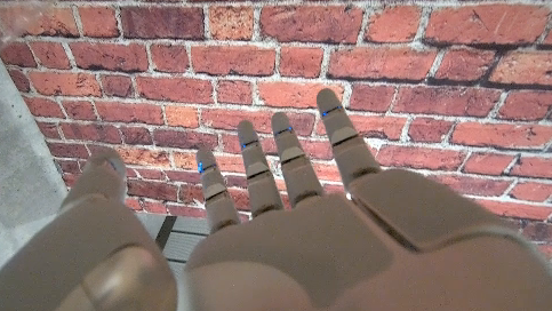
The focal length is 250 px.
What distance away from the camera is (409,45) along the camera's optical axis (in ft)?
1.682

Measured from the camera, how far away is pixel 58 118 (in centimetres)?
62.9

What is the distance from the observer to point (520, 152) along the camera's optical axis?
64.4cm

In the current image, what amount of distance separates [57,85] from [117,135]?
0.586ft

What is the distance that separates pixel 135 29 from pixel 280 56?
31.0 cm

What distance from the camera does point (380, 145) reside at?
64.4 cm

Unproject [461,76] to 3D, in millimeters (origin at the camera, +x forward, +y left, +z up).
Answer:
(543, -344, 139)

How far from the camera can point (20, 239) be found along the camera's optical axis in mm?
681

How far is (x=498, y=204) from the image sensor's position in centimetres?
74.0

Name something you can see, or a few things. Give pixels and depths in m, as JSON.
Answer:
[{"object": "red brick wall", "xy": [392, 46], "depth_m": 0.514}]

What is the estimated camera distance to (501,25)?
0.494m

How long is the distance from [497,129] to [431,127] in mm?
125

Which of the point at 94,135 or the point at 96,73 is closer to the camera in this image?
the point at 96,73

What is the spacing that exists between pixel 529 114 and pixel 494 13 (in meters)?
0.226

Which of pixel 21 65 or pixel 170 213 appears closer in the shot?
pixel 21 65

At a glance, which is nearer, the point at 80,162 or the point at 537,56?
the point at 537,56

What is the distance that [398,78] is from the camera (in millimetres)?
549

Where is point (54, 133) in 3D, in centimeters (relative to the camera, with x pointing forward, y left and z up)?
(66.1, 65.6, 6.0)
